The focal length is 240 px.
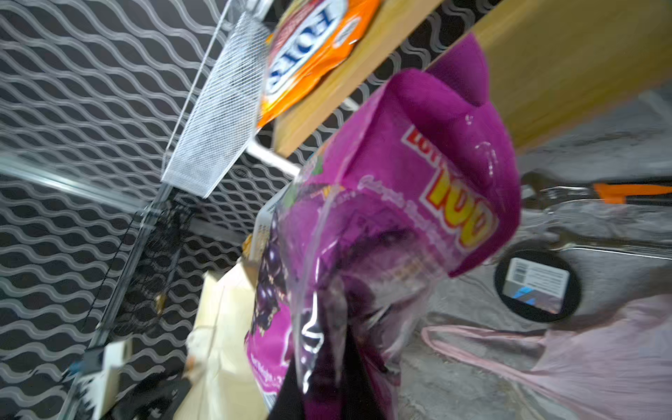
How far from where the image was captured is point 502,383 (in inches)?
11.63

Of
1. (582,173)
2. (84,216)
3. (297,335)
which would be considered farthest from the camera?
(84,216)

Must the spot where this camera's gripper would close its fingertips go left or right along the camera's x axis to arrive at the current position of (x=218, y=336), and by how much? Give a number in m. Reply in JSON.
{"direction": "left", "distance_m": 0.165}

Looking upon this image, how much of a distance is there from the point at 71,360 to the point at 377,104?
92.9cm

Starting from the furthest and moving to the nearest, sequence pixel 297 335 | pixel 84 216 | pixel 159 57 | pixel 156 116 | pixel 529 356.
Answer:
pixel 84 216 → pixel 156 116 → pixel 159 57 → pixel 529 356 → pixel 297 335

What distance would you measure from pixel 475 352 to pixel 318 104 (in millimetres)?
370

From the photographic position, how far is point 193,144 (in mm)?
460

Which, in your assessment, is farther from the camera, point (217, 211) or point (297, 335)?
point (217, 211)

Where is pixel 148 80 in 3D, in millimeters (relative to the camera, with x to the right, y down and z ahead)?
(-385, -253, 515)

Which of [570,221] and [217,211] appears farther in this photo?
[217,211]

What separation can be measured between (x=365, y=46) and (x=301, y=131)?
0.08 metres

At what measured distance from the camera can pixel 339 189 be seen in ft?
0.23

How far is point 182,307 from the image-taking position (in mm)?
810

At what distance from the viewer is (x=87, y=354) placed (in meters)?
0.32

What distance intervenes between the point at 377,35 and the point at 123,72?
1.958ft

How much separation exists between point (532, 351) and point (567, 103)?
0.27m

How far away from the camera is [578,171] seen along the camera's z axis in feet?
1.02

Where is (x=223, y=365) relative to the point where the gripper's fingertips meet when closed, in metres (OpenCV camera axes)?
(-0.155, 0.185, 0.271)

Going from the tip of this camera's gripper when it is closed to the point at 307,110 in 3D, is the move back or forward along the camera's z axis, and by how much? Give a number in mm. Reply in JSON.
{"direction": "forward", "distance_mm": 111}

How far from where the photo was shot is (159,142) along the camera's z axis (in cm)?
64.7

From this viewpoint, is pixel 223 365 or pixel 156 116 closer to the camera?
pixel 223 365

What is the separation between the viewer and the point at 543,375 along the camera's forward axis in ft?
0.88

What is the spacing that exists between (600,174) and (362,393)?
416mm

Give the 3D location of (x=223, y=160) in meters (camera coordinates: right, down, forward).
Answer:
(-0.213, -0.086, 0.498)

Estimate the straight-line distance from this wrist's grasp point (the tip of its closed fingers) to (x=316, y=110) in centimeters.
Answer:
16.1

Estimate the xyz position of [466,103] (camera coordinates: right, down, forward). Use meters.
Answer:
(0.051, -0.033, 0.083)

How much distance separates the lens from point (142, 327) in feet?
2.34
